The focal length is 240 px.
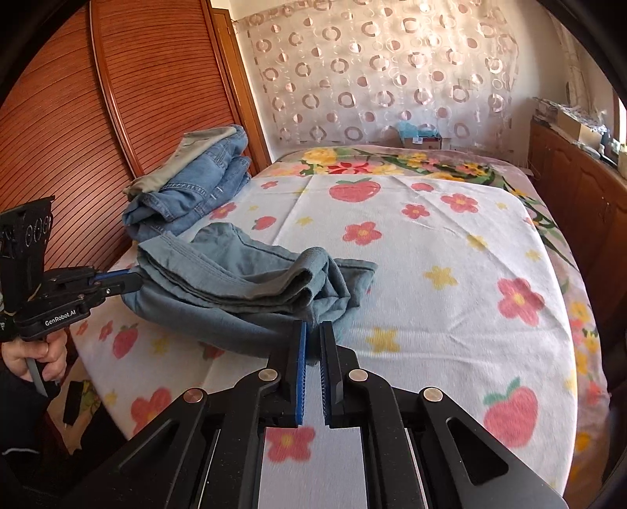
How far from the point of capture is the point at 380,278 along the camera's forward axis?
215 mm

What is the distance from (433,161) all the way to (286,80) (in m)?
1.527

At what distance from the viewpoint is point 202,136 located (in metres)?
0.412

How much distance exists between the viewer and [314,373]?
0.161 metres

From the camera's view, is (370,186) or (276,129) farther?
(276,129)

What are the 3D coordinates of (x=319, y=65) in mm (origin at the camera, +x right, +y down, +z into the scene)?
(66, -1666, 1481)

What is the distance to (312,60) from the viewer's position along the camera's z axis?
146.0 centimetres

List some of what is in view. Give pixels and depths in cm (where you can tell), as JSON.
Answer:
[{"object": "wooden headboard", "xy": [78, 118]}, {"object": "bed", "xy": [431, 243], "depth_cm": 23.4}]

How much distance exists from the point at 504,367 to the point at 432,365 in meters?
0.060

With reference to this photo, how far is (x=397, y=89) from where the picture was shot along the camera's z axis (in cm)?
142.3

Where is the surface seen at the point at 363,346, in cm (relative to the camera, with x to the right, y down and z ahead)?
(3.8, 5.8, 17.0)

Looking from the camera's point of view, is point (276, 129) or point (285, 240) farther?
point (276, 129)

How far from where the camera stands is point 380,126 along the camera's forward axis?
5.585 feet

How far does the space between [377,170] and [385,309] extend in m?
1.034

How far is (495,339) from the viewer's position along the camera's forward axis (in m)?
0.141

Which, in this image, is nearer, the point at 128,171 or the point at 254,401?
the point at 254,401

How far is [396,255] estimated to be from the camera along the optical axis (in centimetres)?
23.3

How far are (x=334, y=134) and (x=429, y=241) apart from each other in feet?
6.658
